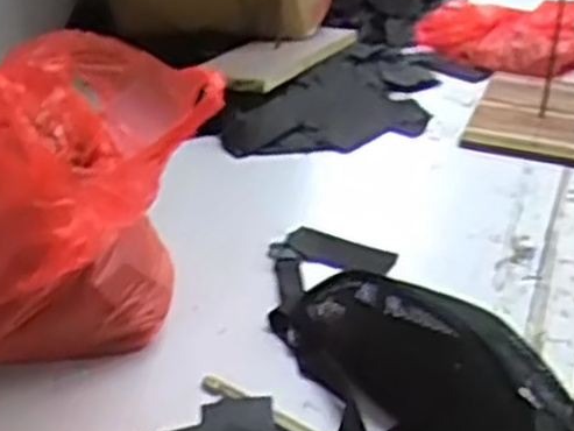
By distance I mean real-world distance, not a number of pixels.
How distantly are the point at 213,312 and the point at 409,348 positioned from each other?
0.188 metres

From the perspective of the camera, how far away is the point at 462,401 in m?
0.754

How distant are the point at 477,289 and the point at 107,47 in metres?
0.552

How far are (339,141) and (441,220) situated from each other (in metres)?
0.223

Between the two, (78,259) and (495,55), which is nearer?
(78,259)

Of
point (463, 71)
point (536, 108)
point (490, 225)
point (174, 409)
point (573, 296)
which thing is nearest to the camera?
point (174, 409)

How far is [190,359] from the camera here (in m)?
0.824

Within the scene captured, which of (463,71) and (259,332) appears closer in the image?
(259,332)

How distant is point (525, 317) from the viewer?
941 millimetres

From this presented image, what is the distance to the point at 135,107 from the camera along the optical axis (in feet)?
3.065

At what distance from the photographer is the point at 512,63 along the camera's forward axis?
1.511 metres

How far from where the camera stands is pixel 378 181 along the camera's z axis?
124.5 cm

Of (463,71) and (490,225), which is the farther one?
(463,71)

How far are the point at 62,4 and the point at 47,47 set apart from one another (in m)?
0.728

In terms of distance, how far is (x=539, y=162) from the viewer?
4.027 ft

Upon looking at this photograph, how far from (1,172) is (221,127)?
510 mm

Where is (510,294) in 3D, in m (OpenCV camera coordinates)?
(0.230, 0.082, 0.970)

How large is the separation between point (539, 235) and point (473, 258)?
0.277ft

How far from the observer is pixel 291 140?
1.251m

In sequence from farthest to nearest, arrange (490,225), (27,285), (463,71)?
(463,71) > (490,225) > (27,285)

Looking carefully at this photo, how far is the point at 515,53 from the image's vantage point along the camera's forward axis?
1528 mm

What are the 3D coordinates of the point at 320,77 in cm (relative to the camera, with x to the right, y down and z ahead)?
(4.8, -20.1, 133.8)

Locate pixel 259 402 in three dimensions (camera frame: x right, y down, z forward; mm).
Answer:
(-23, 153, 745)
